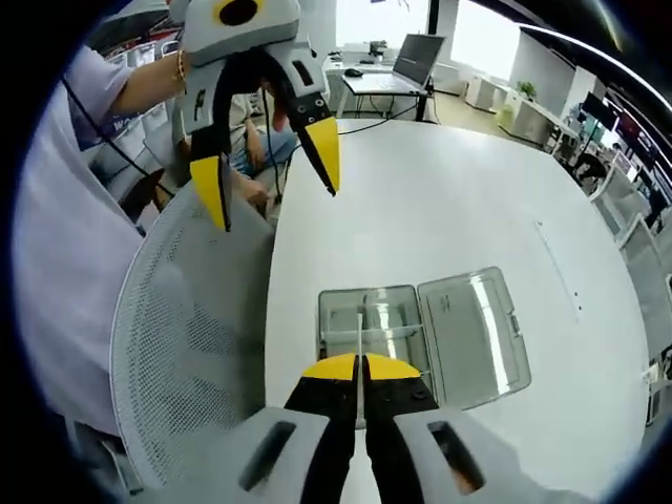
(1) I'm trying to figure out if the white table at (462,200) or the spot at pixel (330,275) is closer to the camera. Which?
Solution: The spot at pixel (330,275).
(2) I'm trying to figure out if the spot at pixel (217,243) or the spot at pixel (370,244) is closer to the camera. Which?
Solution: The spot at pixel (217,243).
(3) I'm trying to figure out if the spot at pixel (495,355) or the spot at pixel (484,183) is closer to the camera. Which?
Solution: The spot at pixel (495,355).
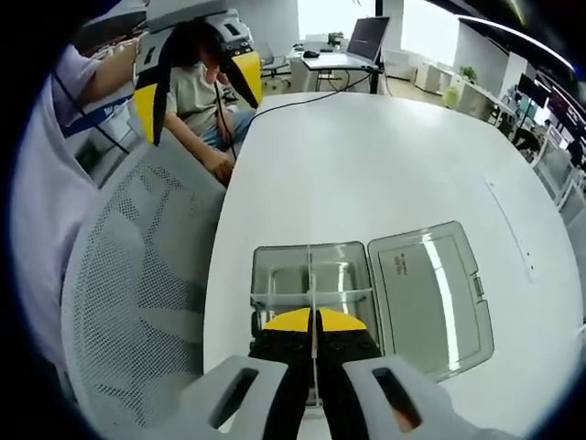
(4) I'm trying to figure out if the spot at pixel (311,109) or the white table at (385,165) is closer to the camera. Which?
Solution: The white table at (385,165).
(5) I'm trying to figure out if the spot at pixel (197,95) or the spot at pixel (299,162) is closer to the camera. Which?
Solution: The spot at pixel (299,162).
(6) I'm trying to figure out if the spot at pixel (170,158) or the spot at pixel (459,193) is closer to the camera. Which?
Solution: The spot at pixel (170,158).
